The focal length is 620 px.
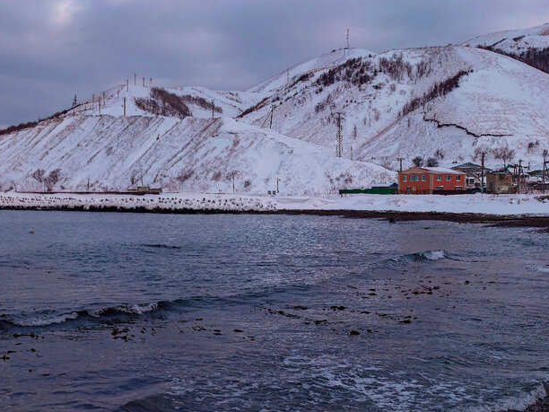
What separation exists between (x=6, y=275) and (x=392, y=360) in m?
21.0

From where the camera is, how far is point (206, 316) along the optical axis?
2000 cm

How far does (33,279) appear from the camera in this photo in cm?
2757

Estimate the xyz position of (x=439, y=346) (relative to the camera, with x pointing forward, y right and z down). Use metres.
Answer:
(15.77, 4.05, 3.49)

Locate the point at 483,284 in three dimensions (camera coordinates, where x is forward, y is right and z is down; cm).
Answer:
(2609, 846, 326)

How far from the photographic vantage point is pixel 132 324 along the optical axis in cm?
1848

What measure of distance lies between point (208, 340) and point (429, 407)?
23.1 ft

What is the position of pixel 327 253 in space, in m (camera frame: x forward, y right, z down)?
(40.29, 3.36, 3.11)

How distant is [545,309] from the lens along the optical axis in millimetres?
20342

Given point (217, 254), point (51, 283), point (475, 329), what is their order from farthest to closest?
point (217, 254)
point (51, 283)
point (475, 329)

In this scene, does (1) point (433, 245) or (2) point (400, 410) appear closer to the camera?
(2) point (400, 410)

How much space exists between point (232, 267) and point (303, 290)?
8.00 metres

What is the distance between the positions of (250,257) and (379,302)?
15.9m

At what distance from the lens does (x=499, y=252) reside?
3974 centimetres

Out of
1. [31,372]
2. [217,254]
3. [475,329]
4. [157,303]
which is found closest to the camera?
[31,372]

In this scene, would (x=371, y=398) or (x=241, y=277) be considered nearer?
(x=371, y=398)

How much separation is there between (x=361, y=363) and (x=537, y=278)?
642 inches

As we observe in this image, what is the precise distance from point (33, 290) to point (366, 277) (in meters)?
14.8

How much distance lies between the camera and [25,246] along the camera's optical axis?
4352cm

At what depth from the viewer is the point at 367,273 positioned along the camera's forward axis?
3075cm

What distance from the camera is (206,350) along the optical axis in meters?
15.5

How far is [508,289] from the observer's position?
974 inches

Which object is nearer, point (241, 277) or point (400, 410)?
point (400, 410)
